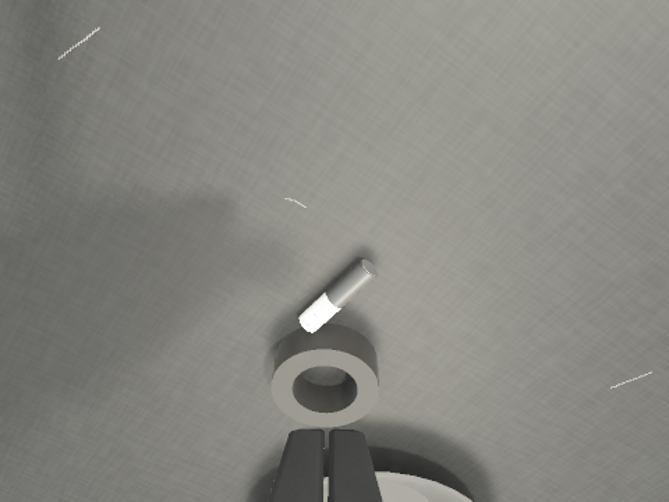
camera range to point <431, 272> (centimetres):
29
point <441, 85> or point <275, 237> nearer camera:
point <441, 85>
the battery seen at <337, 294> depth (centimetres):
28
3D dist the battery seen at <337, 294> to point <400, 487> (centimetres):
15
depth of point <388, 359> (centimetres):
32
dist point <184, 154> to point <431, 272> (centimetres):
12
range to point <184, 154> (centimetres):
26
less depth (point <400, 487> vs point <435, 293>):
point <435, 293>
